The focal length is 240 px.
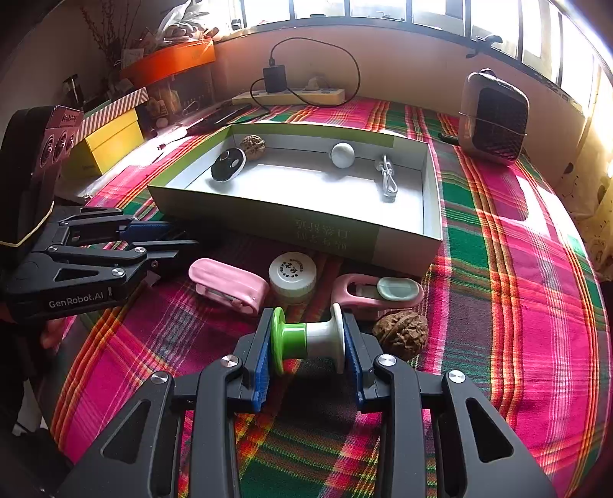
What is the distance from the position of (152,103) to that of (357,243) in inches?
26.34

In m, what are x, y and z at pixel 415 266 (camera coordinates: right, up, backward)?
(0.069, -0.006, -0.135)

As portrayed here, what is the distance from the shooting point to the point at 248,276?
12.9 centimetres

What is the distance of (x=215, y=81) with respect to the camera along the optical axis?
1.685 feet

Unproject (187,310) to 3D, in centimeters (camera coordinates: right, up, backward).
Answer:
(-7.7, -3.5, -13.9)

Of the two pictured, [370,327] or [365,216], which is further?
[365,216]

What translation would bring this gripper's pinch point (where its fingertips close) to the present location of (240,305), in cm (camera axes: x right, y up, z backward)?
(-3.8, 0.9, 0.0)

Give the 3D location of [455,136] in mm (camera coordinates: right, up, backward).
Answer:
(270, 217, -318)

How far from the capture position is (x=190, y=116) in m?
0.493

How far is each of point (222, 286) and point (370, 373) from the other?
0.293ft

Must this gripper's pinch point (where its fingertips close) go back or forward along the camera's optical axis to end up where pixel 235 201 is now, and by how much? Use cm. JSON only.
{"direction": "forward", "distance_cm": 2.2}

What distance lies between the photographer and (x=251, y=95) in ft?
1.453

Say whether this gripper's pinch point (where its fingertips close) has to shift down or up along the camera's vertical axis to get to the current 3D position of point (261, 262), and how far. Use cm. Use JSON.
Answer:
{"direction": "up", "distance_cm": 3.3}

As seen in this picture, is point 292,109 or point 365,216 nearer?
point 365,216

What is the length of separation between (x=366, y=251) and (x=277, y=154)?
17.8 centimetres

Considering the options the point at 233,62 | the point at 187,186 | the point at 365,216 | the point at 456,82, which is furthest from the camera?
the point at 233,62

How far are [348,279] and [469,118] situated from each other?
30.7 cm

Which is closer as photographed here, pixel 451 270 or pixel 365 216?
pixel 451 270

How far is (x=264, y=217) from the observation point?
0.153m

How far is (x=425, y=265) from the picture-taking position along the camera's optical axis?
0.132 meters

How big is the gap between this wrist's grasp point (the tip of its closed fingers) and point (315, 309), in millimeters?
10

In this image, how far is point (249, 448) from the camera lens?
0.086 meters

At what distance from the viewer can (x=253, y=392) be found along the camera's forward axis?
6.8cm

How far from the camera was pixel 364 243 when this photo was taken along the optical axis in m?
0.137

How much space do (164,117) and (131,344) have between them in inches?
23.85

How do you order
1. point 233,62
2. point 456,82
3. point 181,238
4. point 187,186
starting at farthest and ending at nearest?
point 233,62 → point 456,82 → point 187,186 → point 181,238
